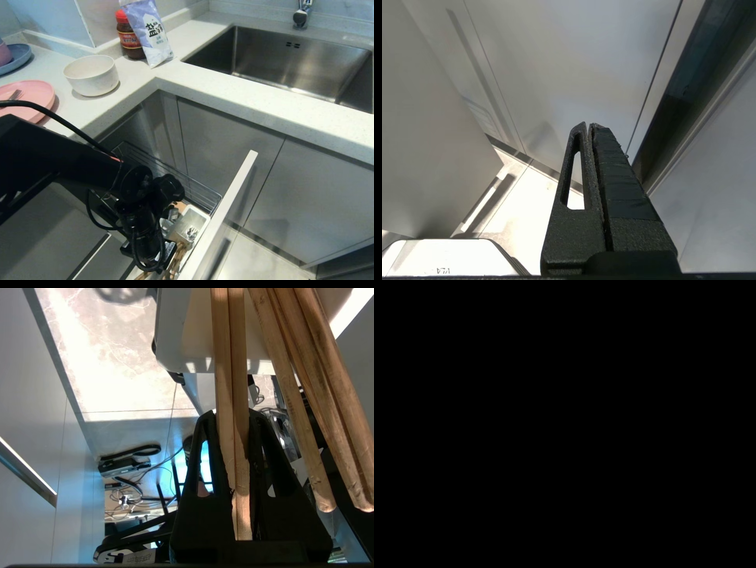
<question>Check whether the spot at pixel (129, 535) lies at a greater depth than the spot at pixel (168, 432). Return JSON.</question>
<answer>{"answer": false}</answer>
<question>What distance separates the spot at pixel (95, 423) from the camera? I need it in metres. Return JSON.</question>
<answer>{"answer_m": 1.17}</answer>
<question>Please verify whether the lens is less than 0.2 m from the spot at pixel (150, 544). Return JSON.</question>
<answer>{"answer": false}</answer>
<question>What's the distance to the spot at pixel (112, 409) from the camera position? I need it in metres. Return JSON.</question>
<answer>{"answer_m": 1.11}</answer>
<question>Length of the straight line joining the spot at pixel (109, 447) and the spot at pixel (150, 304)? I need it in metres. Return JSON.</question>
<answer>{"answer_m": 0.86}</answer>
